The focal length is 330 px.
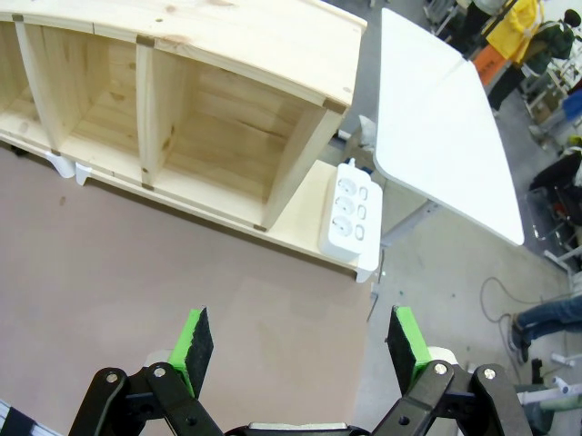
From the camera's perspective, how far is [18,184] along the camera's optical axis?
0.454m

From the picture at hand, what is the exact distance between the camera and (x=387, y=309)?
1.652 m

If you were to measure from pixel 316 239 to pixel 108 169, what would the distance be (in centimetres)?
36.3

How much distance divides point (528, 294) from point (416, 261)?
1.252 meters

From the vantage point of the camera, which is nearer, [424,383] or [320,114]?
[424,383]

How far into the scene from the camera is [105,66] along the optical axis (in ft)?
1.569

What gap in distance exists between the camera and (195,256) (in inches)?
20.53

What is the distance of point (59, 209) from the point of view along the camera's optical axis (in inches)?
18.46

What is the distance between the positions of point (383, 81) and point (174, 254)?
0.859m

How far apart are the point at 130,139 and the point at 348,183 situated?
15.36 inches

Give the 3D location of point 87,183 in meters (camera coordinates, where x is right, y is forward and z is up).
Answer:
(-0.362, 0.506, 0.073)

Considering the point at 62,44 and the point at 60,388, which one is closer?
the point at 62,44

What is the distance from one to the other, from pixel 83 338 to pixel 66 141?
323 mm

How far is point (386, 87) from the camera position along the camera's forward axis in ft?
3.202

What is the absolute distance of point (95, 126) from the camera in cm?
48.3

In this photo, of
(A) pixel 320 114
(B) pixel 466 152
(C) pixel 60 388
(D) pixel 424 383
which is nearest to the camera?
(D) pixel 424 383

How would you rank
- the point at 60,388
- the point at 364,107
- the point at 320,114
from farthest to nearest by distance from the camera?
1. the point at 364,107
2. the point at 60,388
3. the point at 320,114

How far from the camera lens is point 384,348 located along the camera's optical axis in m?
1.538

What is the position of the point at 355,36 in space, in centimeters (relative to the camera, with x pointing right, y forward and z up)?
(7.8, 35.5, 23.2)

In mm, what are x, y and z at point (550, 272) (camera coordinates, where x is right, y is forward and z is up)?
(2425, 2387, -450)

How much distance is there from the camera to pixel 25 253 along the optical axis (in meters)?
0.415

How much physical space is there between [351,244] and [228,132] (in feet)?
0.955

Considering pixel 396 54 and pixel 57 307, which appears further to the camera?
pixel 396 54
